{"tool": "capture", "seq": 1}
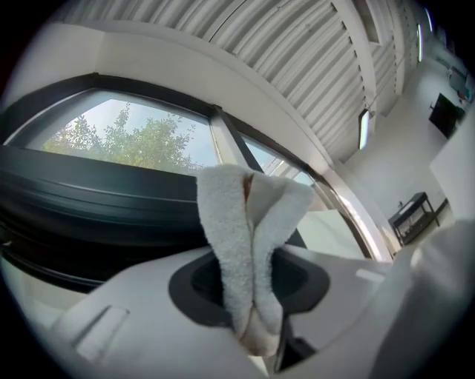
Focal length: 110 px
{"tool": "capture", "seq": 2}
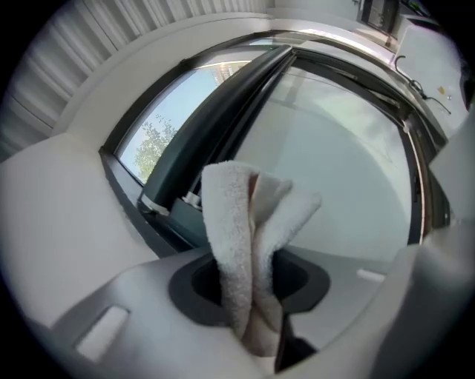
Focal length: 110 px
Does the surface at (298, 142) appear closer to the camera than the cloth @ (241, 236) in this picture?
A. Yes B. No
B
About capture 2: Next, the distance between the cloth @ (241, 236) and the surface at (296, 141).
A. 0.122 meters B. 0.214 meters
B
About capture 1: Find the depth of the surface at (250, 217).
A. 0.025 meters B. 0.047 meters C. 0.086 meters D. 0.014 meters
C
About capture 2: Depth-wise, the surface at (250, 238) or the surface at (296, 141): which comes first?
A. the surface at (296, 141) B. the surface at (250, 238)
B
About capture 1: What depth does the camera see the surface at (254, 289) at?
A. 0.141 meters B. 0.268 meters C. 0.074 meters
C
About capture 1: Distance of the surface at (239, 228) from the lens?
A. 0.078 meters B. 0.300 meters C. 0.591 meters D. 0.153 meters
A
